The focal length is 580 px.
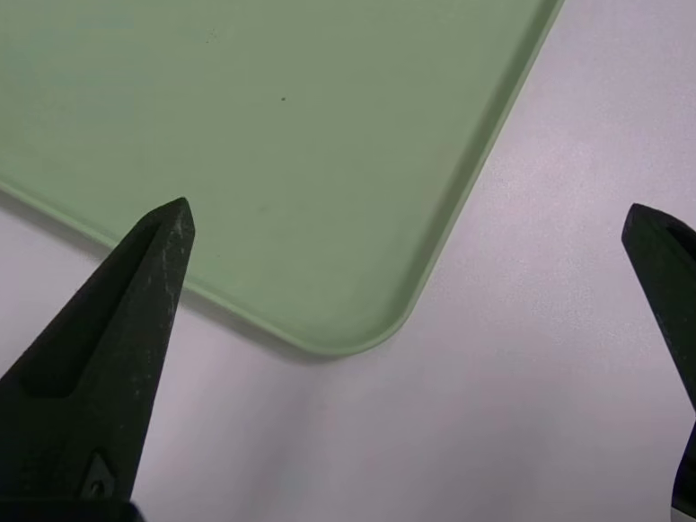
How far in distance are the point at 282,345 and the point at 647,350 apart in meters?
0.162

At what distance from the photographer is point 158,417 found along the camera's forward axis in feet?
0.746

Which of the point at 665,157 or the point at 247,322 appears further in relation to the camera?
the point at 665,157

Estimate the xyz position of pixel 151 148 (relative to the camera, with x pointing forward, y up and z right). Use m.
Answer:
(0.234, 0.045, -0.079)

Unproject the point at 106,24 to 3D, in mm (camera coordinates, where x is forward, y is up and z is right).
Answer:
(236, 97, -99)

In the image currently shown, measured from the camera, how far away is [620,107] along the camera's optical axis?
0.876ft

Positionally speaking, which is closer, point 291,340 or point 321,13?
point 291,340

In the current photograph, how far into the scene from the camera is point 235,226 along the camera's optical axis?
0.236 meters

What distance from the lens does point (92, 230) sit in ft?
0.741

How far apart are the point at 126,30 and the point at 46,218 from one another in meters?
0.084

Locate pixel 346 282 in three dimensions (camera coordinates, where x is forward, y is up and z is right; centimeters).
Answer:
(24.0, -0.9, -0.1)

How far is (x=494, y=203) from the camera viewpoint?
0.254 m

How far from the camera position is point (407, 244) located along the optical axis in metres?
0.244

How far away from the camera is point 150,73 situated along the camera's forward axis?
23.7 cm

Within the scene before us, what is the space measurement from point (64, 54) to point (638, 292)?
0.267 metres

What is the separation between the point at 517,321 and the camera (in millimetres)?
250

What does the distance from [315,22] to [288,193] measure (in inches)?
3.03

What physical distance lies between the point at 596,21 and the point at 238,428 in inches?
9.68

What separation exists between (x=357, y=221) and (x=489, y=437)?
0.106m

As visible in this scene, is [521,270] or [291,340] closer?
[291,340]

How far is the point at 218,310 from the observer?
23.4 centimetres
